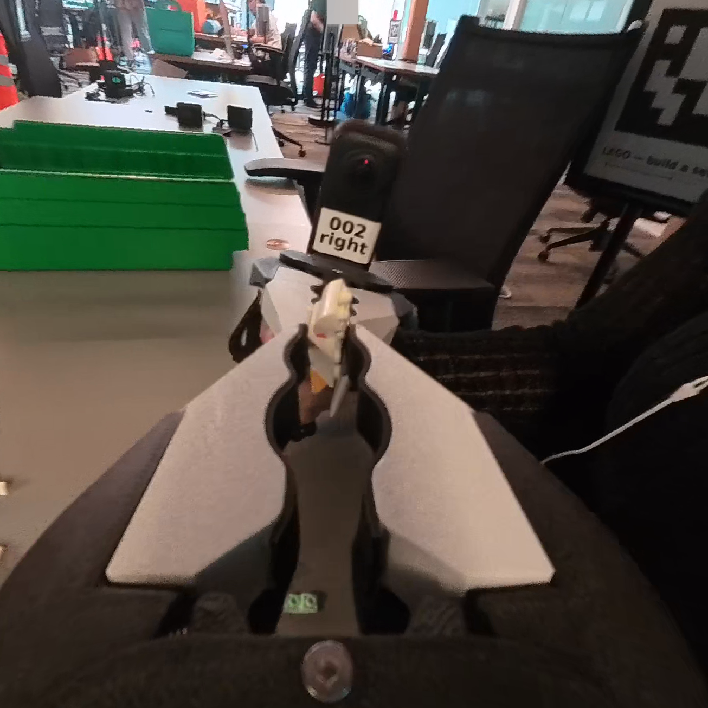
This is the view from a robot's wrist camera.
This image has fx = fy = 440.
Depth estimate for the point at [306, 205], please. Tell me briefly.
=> The point at [306, 205] has a depth from the camera of 1.064 m.
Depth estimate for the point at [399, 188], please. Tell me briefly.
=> The point at [399, 188] has a depth from the camera of 1.023 m.
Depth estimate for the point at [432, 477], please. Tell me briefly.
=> The point at [432, 477] has a depth from the camera of 0.080 m.
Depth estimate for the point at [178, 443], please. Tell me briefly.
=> The point at [178, 443] has a depth from the camera of 0.084 m.
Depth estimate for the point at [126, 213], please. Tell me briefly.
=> The point at [126, 213] has a depth from the camera of 0.428 m.
